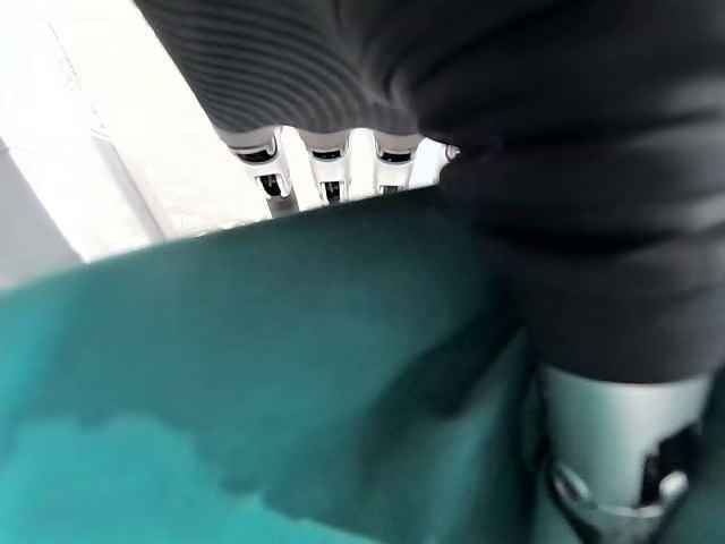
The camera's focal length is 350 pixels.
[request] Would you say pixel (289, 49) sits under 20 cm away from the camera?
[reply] Yes
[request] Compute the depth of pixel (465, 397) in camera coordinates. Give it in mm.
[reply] Approx. 71 mm
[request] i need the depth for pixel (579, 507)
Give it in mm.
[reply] Approx. 63 mm
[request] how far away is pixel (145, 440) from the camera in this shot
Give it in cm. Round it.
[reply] Approx. 8 cm
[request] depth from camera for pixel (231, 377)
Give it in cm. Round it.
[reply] Approx. 9 cm
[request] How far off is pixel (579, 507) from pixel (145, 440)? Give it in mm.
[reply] Approx. 92 mm
